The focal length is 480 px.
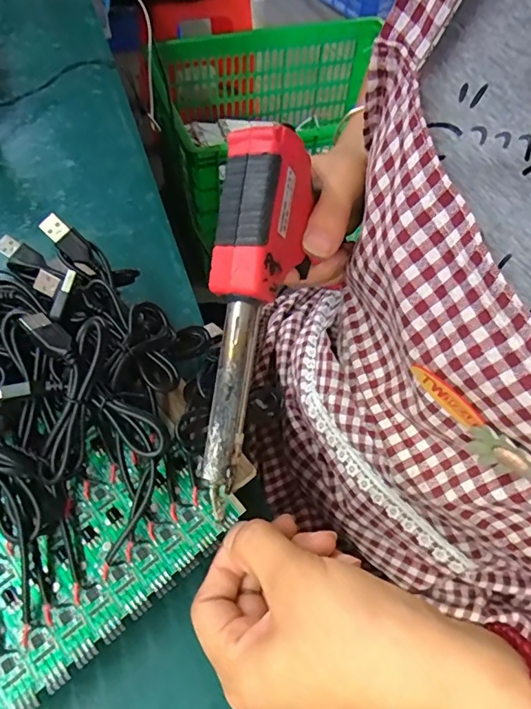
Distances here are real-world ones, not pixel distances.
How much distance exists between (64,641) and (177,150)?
0.93m

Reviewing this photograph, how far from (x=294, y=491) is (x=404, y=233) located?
0.28 metres

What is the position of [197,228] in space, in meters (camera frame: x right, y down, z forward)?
(-0.152, -0.283, 1.083)

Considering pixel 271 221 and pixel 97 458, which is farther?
pixel 97 458

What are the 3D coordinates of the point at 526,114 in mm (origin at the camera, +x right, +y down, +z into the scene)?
(101, -93, 187)

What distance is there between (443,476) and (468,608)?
0.14 m

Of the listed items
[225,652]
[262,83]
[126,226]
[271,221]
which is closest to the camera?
[225,652]

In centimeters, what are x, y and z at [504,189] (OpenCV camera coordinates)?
(9.6, -6.6, 19.4)

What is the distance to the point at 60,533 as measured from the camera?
23.3 cm

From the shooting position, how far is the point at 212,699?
0.22 meters

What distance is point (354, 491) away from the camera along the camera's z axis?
0.34 metres

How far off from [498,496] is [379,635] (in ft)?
0.35

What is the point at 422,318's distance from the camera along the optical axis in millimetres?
220

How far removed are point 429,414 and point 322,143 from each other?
0.92 meters

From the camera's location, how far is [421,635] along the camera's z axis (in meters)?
0.17

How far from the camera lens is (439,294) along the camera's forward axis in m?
0.21

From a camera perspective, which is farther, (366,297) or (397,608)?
(366,297)

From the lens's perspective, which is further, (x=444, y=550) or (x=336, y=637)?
(x=444, y=550)

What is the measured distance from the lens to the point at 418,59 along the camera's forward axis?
0.21 metres

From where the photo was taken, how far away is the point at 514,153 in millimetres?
187

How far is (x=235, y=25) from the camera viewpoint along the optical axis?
4.608 feet

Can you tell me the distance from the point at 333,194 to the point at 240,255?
0.08 metres

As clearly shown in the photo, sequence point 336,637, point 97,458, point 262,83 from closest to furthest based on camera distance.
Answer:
point 336,637, point 97,458, point 262,83
